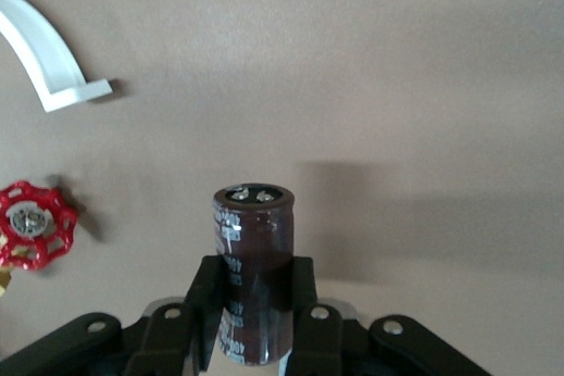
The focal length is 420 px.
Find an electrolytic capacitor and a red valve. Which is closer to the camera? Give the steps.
Electrolytic capacitor: at (254, 235), depth ~ 14.4 cm
Red valve: at (24, 225), depth ~ 22.3 cm
Depths: 14.4 < 22.3
Answer: electrolytic capacitor
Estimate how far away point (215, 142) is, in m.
0.215
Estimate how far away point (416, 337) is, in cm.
10.5
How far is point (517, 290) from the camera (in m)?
0.190
